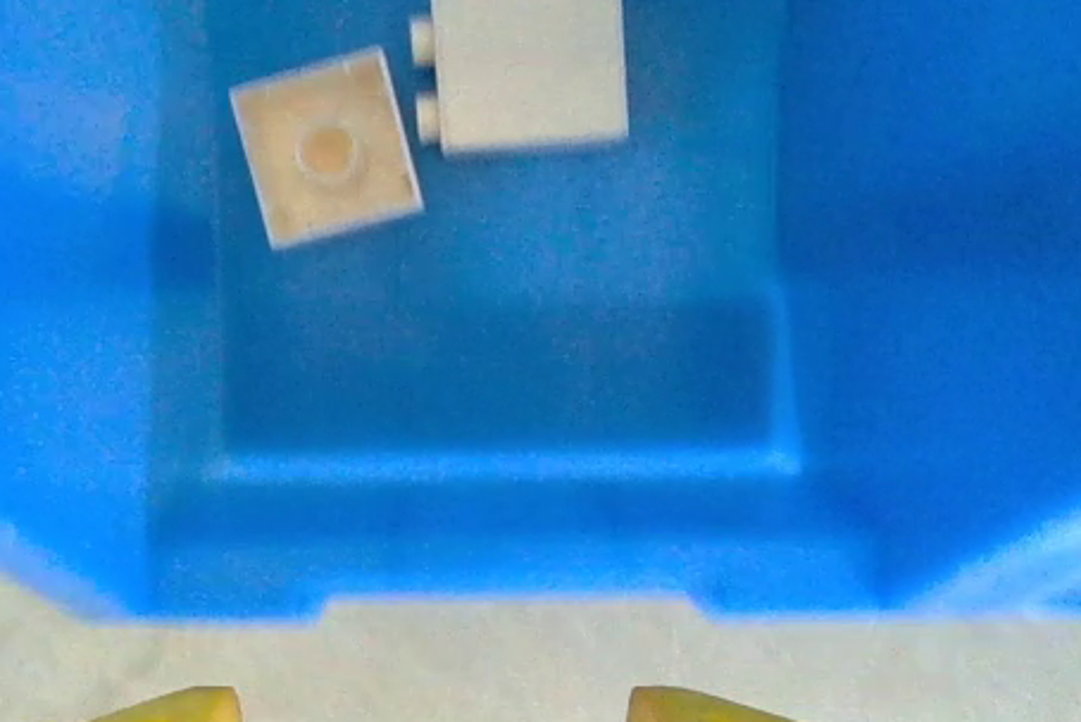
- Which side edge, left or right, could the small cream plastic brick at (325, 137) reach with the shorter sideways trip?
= left
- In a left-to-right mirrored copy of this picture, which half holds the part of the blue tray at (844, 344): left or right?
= left
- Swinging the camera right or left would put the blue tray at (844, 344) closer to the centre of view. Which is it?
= right
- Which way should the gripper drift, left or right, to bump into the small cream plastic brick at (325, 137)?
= left
